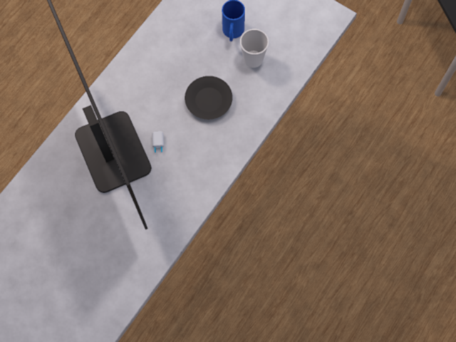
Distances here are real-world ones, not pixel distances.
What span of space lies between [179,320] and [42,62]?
1.291m

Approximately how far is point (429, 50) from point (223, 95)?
1.437m

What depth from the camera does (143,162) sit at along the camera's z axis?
7.186 feet

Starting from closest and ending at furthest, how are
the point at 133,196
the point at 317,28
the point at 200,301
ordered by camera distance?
the point at 133,196, the point at 317,28, the point at 200,301

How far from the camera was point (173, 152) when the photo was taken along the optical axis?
7.251 feet

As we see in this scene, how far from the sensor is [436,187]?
3128mm

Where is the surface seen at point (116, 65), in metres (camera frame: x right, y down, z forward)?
(-0.340, -0.320, 2.306)

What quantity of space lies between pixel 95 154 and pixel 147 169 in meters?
0.160

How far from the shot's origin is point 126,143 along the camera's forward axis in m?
2.210

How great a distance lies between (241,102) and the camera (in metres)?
2.263

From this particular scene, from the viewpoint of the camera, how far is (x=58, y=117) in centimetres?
324.6

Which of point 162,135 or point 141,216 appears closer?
point 141,216

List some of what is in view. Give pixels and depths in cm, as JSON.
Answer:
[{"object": "monitor", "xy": [120, 137], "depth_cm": 221.7}, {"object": "cup", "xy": [254, 45], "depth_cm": 229.4}]

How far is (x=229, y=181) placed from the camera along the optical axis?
85.80 inches

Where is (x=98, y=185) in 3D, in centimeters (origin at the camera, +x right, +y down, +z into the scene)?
(-37.0, 4.2, 216.7)

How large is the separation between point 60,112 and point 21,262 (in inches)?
49.71

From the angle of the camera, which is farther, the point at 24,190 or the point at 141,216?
the point at 24,190

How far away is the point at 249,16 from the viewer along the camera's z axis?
7.744 ft
